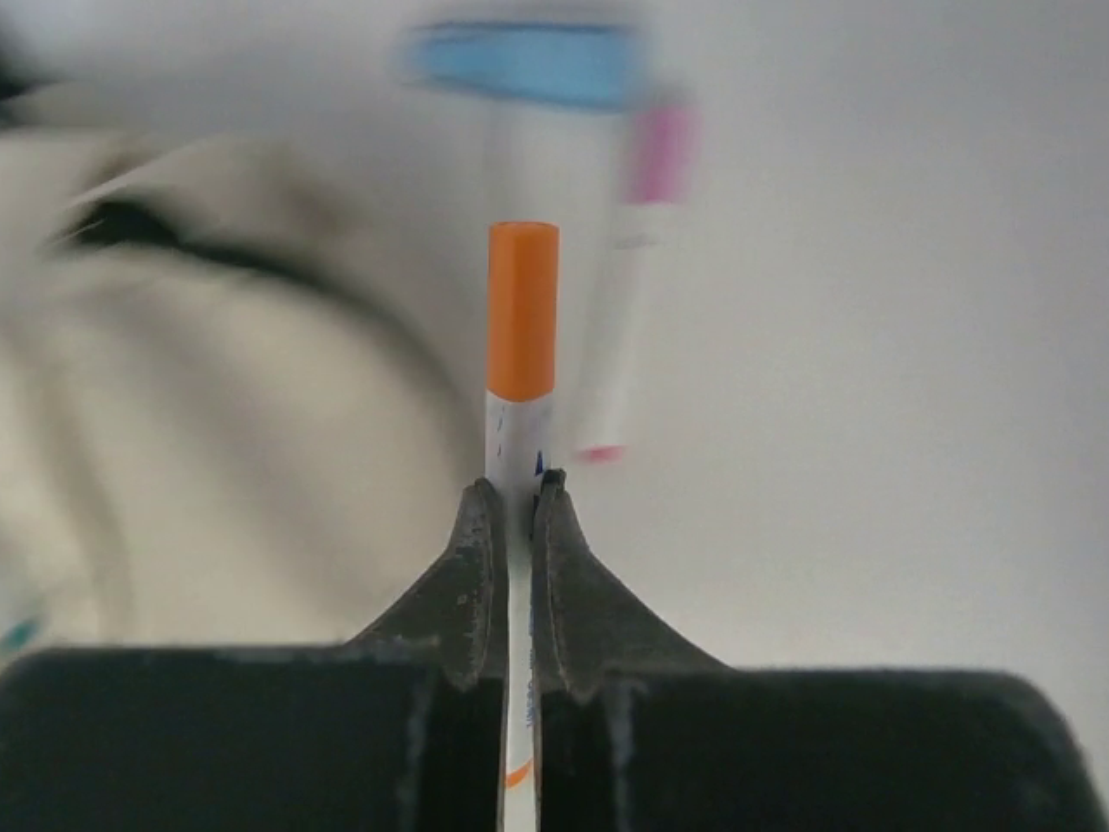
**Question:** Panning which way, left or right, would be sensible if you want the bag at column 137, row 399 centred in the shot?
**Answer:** Left

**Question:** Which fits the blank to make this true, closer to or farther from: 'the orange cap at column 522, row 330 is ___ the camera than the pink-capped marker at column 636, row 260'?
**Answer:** Closer to

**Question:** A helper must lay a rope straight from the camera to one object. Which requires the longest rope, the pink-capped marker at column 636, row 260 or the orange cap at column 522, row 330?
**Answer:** The pink-capped marker

